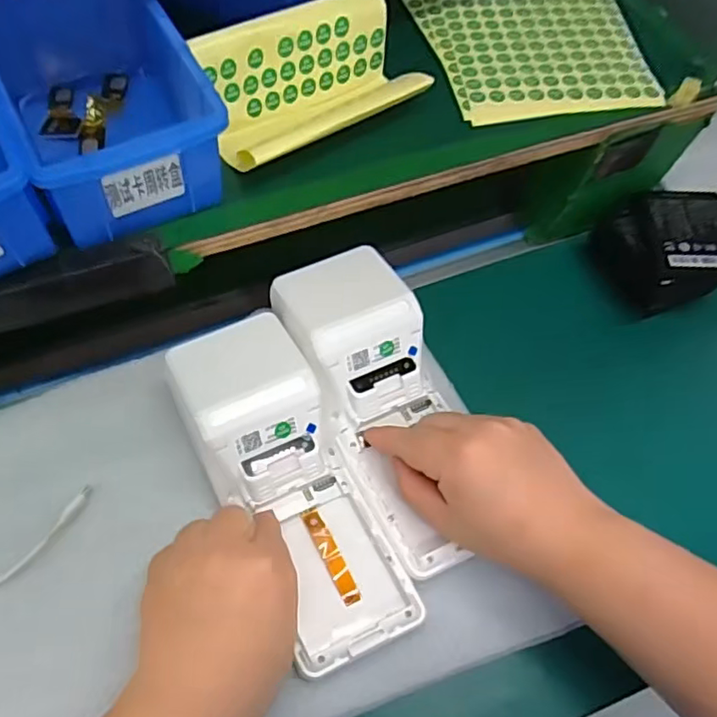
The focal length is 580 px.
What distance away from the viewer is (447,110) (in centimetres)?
39.2

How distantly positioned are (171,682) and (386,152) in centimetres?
31.8

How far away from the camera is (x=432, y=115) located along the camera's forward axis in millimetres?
391

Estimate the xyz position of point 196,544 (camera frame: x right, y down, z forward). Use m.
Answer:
(-0.078, 0.090, 0.259)

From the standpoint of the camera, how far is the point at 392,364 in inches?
14.31

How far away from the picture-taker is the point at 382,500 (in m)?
0.343

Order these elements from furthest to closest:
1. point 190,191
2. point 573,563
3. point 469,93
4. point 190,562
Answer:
point 469,93, point 190,191, point 573,563, point 190,562

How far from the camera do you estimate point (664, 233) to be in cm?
44.2

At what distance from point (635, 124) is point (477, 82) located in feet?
0.330

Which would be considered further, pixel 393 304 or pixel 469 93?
pixel 469 93

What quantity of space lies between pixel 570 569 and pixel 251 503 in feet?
0.556

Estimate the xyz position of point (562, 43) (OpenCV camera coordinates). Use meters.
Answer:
(0.127, -0.196, 0.437)

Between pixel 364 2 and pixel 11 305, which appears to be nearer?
pixel 11 305

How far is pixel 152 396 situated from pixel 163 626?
156mm

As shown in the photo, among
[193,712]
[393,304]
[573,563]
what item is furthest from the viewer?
[393,304]

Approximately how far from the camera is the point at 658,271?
43.4cm

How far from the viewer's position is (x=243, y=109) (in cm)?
35.8

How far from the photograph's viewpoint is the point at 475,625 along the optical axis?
0.322m

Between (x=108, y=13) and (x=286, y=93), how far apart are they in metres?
0.110

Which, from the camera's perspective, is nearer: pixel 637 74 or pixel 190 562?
pixel 190 562

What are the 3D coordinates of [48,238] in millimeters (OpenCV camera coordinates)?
(-157, -59, 288)

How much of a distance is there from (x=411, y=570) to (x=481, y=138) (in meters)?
0.260

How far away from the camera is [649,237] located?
1.448 ft
